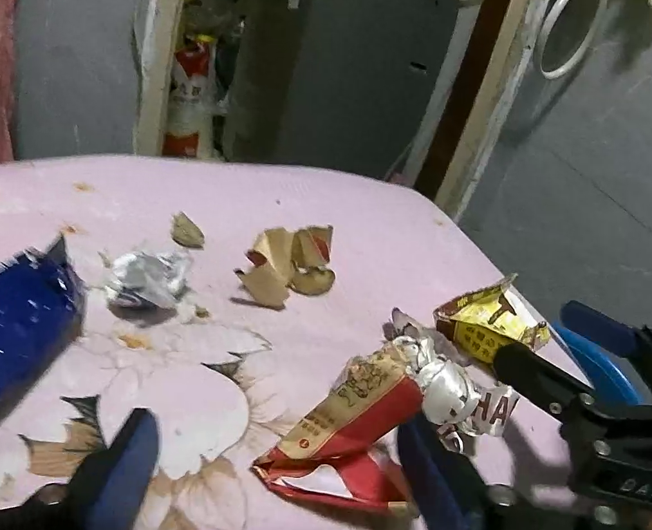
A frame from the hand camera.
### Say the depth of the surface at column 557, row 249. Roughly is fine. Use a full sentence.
The distance from the camera to the surface at column 557, row 249 comes out to 81 cm.

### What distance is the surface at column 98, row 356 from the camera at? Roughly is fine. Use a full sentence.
Measured from the camera, the surface at column 98, row 356 is 13 cm away.

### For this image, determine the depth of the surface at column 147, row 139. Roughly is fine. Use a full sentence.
The picture puts the surface at column 147, row 139 at a depth of 60 cm.

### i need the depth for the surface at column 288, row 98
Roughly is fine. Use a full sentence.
In camera coordinates, the surface at column 288, row 98 has a depth of 100 cm.

